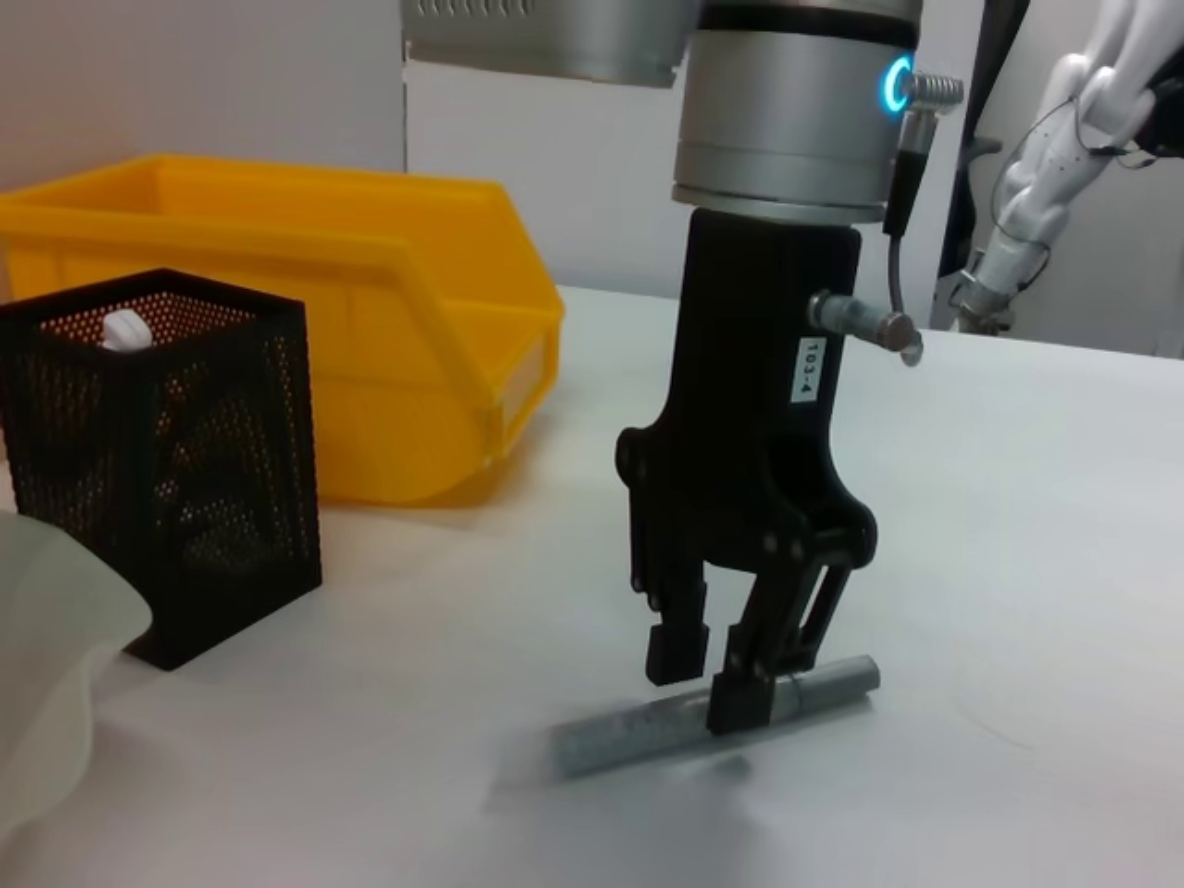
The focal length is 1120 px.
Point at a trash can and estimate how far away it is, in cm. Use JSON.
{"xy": [167, 452], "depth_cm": 34.7}
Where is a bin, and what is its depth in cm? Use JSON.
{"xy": [426, 287], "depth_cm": 43.3}
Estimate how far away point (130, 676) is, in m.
0.369
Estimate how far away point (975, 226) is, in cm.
233.8
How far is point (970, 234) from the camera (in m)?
2.308
